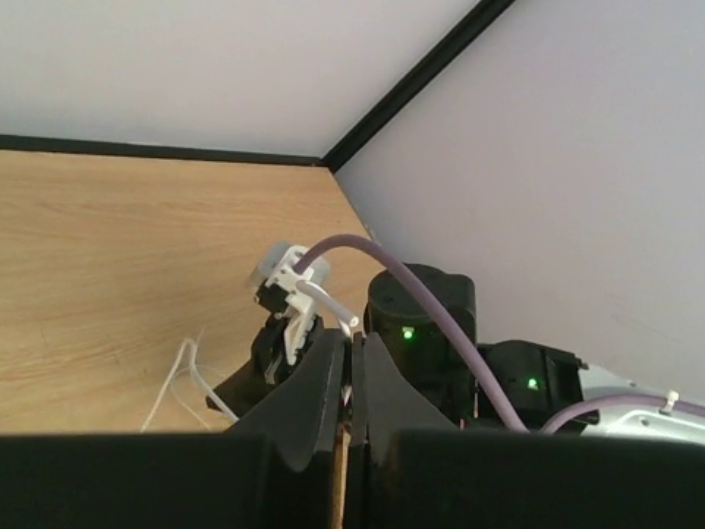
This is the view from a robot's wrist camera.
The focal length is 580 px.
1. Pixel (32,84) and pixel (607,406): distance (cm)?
About 60.9 centimeters.
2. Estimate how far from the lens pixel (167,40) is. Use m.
Close to 0.631 meters.
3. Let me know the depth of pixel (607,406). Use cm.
Approximately 37.8 centimeters.
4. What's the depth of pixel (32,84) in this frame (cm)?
I'd say 58.8 centimeters.
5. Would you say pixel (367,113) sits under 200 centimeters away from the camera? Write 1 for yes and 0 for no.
1
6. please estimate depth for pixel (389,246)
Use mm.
That's 1068 millimeters.
